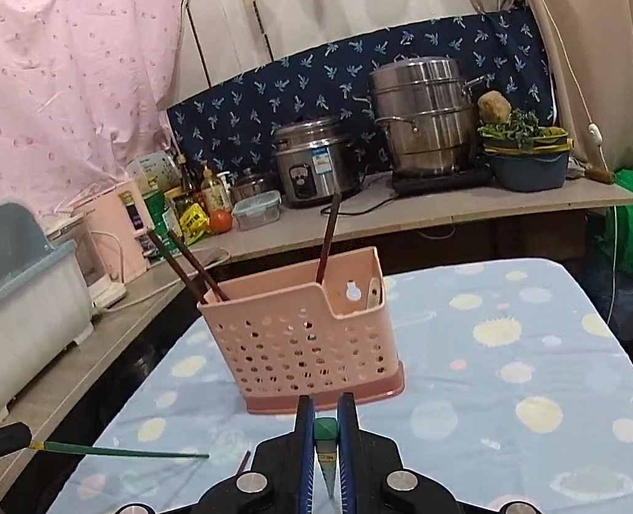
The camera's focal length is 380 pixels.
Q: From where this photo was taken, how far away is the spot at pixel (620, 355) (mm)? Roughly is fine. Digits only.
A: 312
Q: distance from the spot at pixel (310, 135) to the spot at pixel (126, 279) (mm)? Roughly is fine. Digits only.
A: 658
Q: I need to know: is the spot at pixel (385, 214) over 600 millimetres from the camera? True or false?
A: True.
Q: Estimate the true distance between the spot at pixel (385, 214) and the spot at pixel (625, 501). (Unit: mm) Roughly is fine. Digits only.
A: 796
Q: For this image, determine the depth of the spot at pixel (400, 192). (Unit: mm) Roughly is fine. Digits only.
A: 1020
